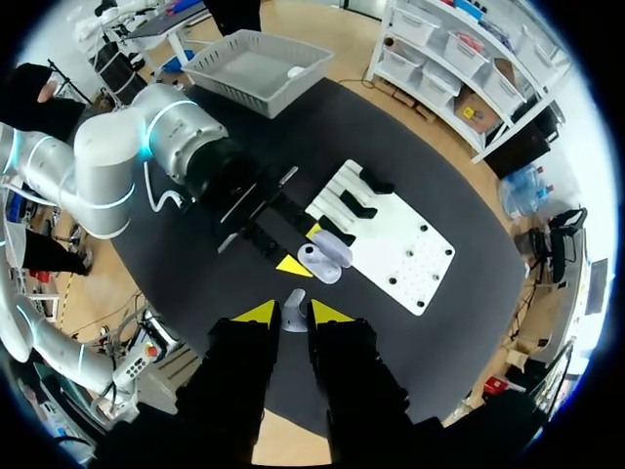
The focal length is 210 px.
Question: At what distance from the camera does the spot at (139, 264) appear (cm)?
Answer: 34 centimeters

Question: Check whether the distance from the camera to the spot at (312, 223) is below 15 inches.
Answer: yes

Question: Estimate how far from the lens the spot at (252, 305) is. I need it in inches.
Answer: 13 inches

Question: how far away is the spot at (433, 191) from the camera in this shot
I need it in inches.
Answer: 15 inches

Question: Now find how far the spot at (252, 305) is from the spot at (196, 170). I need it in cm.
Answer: 26 centimeters

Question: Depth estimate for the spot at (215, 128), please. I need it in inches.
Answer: 8 inches

